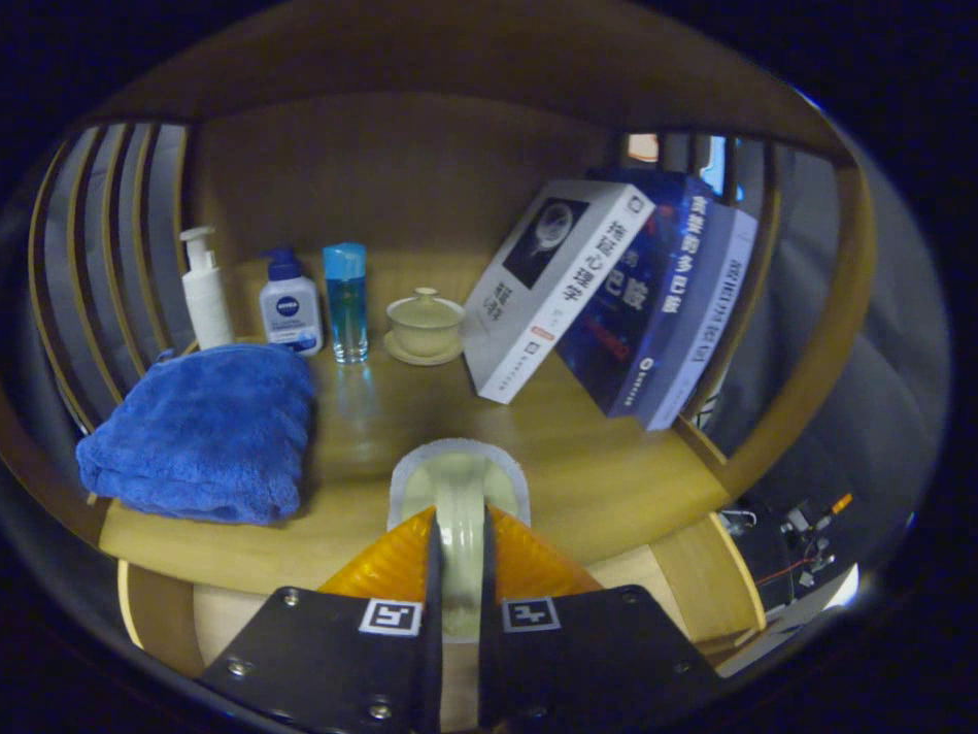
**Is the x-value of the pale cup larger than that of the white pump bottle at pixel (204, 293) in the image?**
Yes

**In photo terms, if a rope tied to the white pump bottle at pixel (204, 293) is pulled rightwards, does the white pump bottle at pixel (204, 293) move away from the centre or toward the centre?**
Toward the centre

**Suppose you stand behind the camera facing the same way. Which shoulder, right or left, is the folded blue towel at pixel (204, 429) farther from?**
Right

